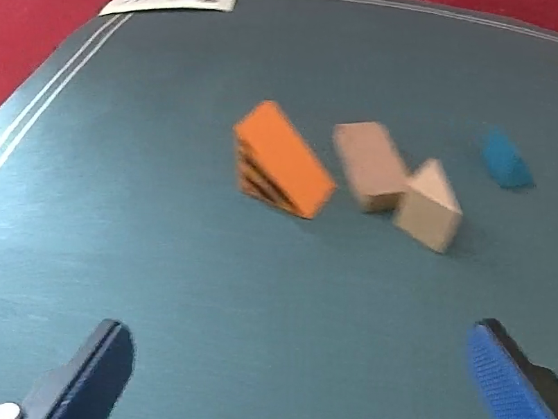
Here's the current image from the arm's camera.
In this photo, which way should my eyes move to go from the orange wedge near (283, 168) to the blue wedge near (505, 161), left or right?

right

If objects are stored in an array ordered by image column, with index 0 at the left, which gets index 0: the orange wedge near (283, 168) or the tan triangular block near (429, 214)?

the orange wedge

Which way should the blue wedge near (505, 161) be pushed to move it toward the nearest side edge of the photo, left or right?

right

